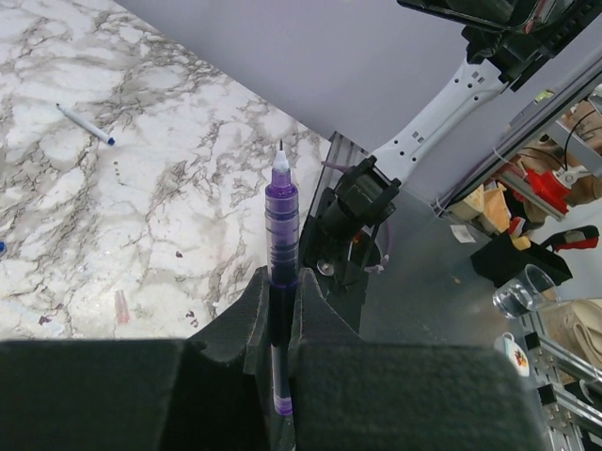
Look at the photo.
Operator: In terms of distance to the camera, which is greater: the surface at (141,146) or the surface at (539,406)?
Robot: The surface at (539,406)
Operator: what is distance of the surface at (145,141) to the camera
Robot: 535mm
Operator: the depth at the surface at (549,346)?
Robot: 727mm
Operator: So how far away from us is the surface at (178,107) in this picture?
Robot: 619mm
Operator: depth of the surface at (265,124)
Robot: 725mm
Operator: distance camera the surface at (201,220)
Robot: 501mm
